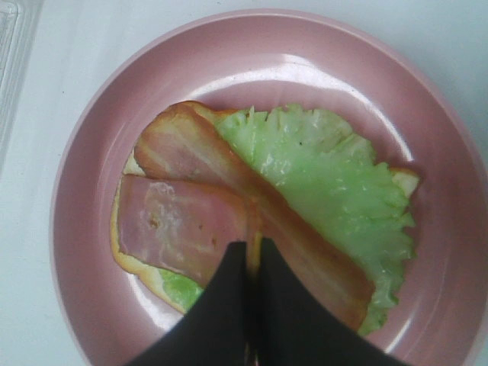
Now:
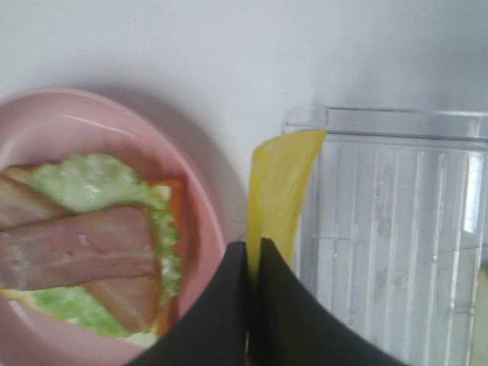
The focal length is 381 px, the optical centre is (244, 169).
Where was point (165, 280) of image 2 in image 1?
[373, 308]
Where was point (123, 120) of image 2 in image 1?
[363, 76]
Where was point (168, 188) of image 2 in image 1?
[412, 179]
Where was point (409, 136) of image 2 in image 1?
out of view
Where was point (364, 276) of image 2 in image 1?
out of view
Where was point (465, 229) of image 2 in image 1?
out of view
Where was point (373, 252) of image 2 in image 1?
out of view
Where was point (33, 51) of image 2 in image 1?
out of view
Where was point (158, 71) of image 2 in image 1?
[417, 27]
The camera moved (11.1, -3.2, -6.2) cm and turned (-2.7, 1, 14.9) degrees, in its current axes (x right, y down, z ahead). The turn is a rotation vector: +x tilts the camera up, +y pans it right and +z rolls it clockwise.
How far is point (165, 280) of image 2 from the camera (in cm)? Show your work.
Same point in image 1: (373, 308)
Lens distortion: small
Corrected for the turn = (373, 308) rotated by (2.7, -1, -14.9) degrees = (392, 251)
Disparity in x = 392 - 165 = 227 px
Pixels from centre = 392 - 244 = 148 px
Depth = (focal length · move right - pixels from centre · move ahead) / disparity = (381 · 11.1 - 148 · (-6.2)) / 227 = (4229.1 - (-917.6)) / 227 = 5146.7 / 227 = 22.7 cm
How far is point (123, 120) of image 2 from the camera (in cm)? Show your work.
Same point in image 1: (363, 76)
Lens distortion: small
Corrected for the turn = (363, 76) rotated by (2.7, -1, -14.9) degrees = (327, 30)
Disparity in x = 327 - 123 = 204 px
Pixels from centre = 327 - 244 = 83 px
Depth = (focal length · move right - pixels from centre · move ahead) / disparity = (381 · 11.1 - 83 · (-6.2)) / 204 = (4229.1 - (-514.6)) / 204 = 4743.7 / 204 = 23.3 cm
